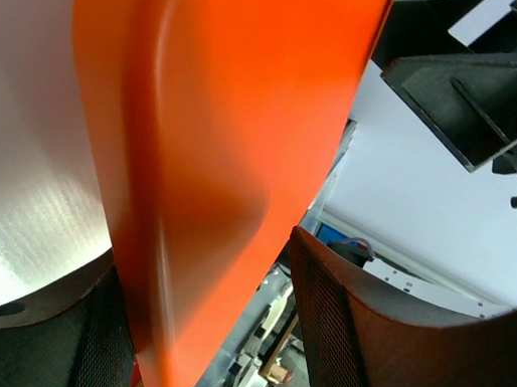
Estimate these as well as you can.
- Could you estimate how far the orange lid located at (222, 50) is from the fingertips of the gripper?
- Approximately 9.1 centimetres
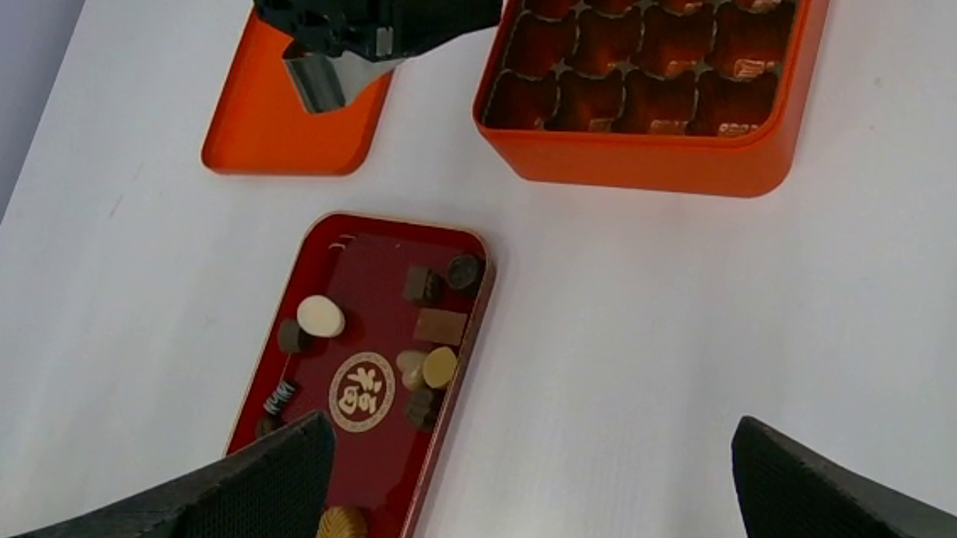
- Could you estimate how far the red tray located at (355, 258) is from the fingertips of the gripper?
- Approximately 37.1 centimetres
